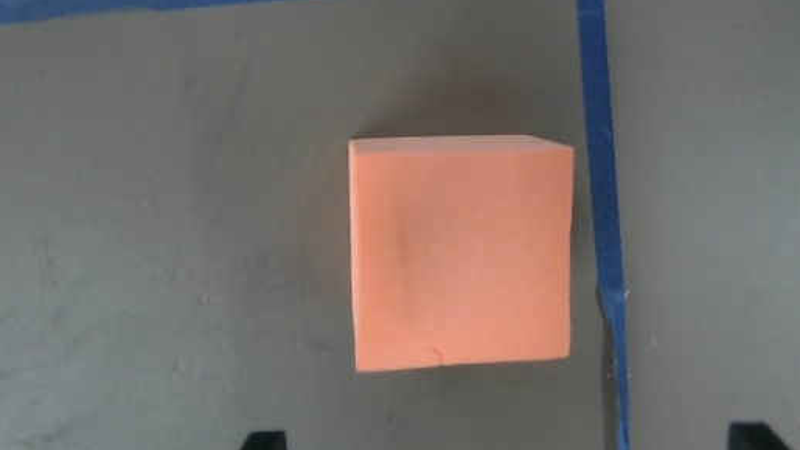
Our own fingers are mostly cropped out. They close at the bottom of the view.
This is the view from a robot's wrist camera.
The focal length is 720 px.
Euclidean distance, fingertips → the orange block seen at column 462, row 219?
[A] 8.9cm
[B] 4.0cm
[C] 6.0cm
[D] 13.2cm
C
